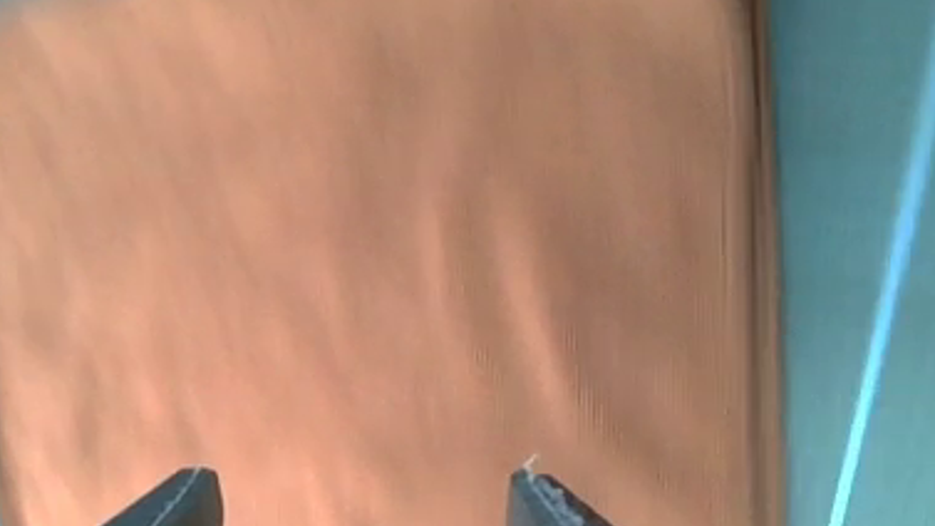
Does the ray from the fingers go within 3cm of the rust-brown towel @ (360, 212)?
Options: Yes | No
No

